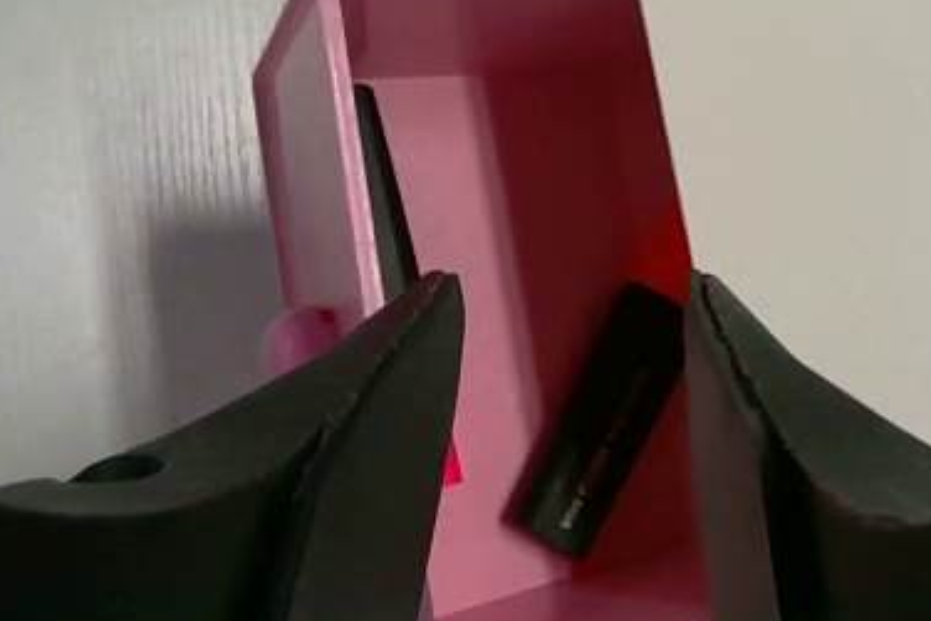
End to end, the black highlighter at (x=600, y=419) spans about 7.4 cm.
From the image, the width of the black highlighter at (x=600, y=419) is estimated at 2.4 cm.
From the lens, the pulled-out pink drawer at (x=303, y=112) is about 21.2 cm away.
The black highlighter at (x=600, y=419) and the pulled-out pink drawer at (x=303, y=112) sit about 11.2 cm from each other.
